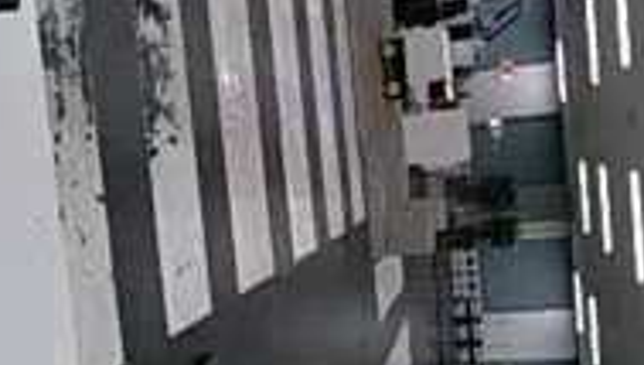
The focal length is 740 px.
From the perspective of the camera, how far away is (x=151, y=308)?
2.418 m

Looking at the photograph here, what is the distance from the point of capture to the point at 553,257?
37.657 feet

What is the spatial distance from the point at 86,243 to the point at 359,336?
405.7cm

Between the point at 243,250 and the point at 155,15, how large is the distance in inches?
46.35

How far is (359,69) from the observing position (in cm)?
682.7

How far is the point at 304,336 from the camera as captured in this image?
4252mm

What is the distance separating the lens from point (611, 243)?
32.115 ft

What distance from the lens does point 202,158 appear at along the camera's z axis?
296.0cm

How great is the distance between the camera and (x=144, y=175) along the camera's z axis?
245.1 centimetres

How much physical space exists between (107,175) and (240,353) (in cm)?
129.1

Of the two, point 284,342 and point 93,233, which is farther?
point 284,342

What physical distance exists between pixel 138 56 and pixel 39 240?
1993mm

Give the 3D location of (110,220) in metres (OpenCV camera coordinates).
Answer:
(-0.638, 0.113, 2.204)

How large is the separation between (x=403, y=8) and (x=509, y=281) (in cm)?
472.2

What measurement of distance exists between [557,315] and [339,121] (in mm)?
6969

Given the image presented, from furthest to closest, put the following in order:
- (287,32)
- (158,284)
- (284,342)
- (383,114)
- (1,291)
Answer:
1. (383,114)
2. (287,32)
3. (284,342)
4. (158,284)
5. (1,291)

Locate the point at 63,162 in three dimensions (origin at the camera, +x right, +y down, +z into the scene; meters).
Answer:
(-0.704, -0.055, 1.986)

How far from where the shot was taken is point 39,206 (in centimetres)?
60.1

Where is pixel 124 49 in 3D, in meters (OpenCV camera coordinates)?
(-0.647, -0.432, 2.405)

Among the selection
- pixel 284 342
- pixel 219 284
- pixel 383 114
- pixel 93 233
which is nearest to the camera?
pixel 93 233

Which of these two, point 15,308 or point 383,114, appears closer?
point 15,308

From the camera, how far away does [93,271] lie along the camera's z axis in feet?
6.856

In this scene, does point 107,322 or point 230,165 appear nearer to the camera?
point 107,322
